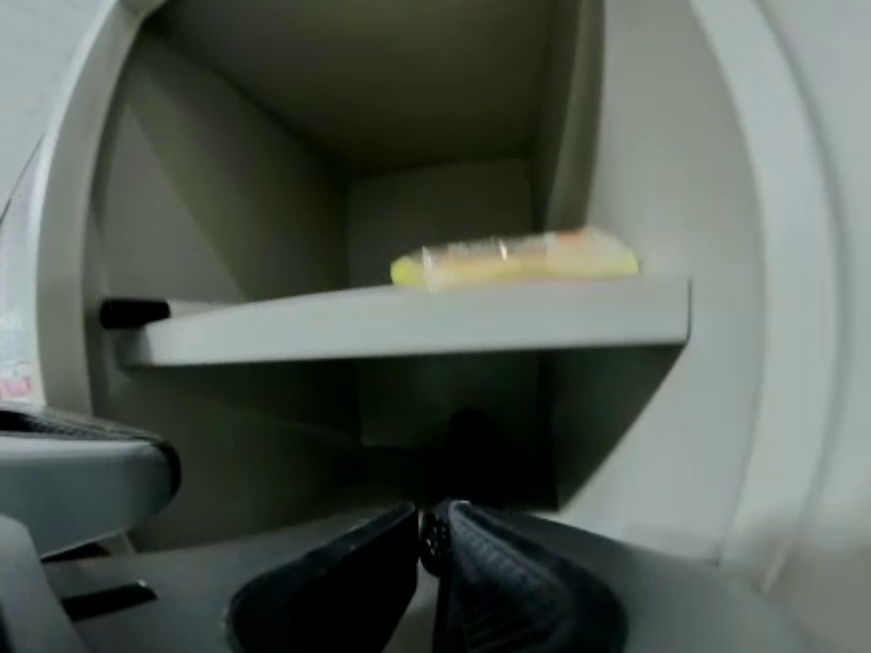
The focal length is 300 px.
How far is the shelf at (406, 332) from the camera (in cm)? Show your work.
Actual size ≈ 2.3 cm
Opposite edges: (405, 289), (408, 357)
Size in the image = √((408 − 405)² + (357 − 289)²) = 68 px
Distance from the camera = focal length × actual size / size in the image = 300 × 2.3 / 68 = 10.1 cm
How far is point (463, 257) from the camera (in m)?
0.136
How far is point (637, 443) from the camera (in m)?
0.120
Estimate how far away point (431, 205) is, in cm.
43.3
